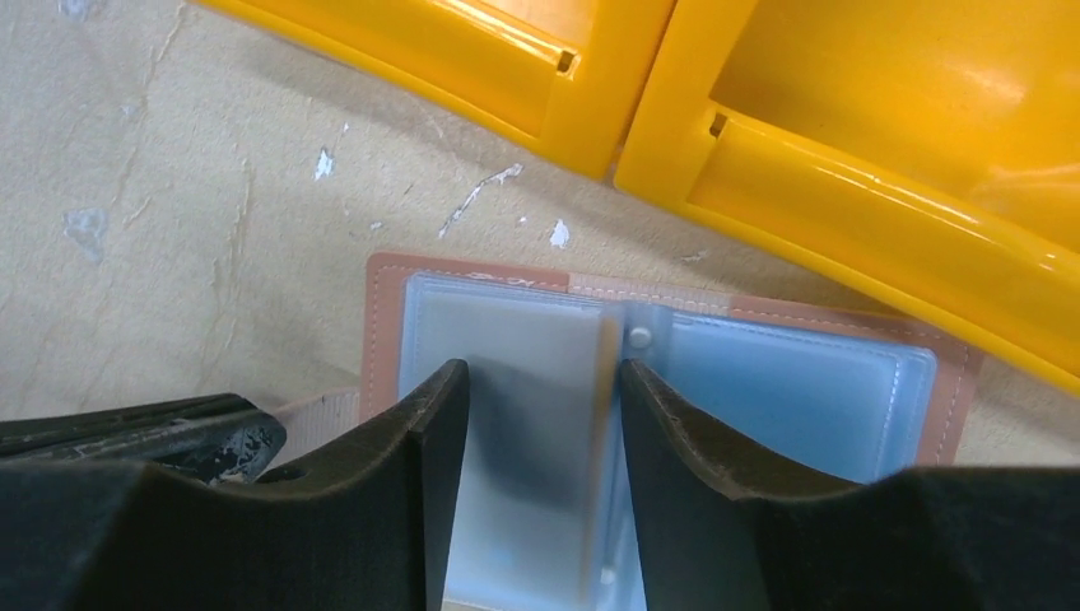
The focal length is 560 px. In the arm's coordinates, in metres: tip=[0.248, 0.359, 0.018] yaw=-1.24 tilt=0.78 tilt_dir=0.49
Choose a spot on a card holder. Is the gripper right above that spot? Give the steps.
Card holder: at (823, 393)
Where the gripper would land: (546, 368)
Gap right in the image: about 0.072 m
Gap up in the image: about -0.003 m
Image right, in the arm's axes = (cos(yaw), sin(yaw)) = (cos(-1.24), sin(-1.24)) = (0.325, -0.946)
Image up, in the arm's axes = (-sin(yaw), cos(yaw)) = (0.946, 0.325)
Move = gap right * image right + gap up * image up = 0.072 * (0.325, -0.946) + (-0.003) * (0.946, 0.325) = (0.021, -0.069) m
Target = tip + move = (0.248, 0.359) + (0.021, -0.069) = (0.269, 0.290) m
Distance to move = sqrt(0.021^2 + (-0.069)^2) = 0.072 m
Lined up (within 0.02 m)? 0.072 >= 0.02, so no
